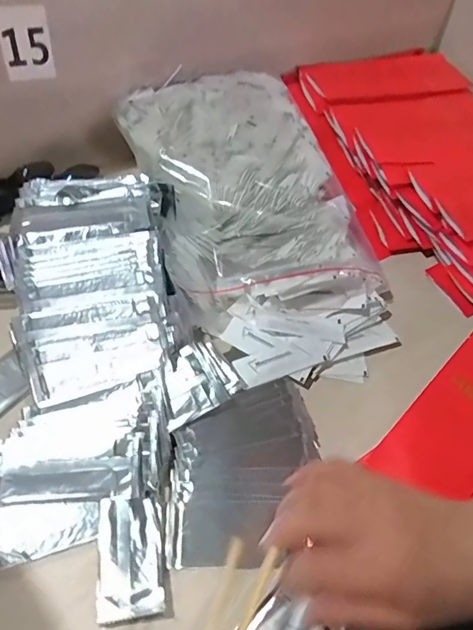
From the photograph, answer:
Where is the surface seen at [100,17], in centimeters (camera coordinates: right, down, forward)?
(-21.8, -47.8, 71.9)

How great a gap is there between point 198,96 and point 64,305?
0.33 metres

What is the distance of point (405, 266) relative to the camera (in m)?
0.54

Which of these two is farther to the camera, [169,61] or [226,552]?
[169,61]

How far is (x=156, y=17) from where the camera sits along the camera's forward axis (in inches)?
28.43

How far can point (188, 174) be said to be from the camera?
1.565 ft

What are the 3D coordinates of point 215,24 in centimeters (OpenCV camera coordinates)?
(-3.3, -46.1, 70.9)

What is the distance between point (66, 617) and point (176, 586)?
79 millimetres

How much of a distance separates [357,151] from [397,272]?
0.564ft

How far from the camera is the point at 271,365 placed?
1.428 ft

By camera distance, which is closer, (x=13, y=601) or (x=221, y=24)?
(x=13, y=601)

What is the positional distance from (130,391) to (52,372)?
0.225 feet

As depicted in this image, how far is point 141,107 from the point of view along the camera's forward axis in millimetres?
536

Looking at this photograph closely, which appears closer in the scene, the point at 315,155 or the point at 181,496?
the point at 181,496

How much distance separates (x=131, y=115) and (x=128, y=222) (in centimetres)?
18.5

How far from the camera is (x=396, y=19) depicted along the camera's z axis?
0.75 m

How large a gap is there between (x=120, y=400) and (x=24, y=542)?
12.6cm

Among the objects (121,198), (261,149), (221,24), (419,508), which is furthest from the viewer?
(221,24)

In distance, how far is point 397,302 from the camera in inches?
20.06

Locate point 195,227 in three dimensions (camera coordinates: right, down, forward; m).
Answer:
(-0.044, -0.092, 0.474)

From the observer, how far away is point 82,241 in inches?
16.01

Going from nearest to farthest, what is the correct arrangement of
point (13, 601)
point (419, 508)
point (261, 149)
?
point (419, 508)
point (13, 601)
point (261, 149)

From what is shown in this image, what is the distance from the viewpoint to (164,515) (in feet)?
1.18
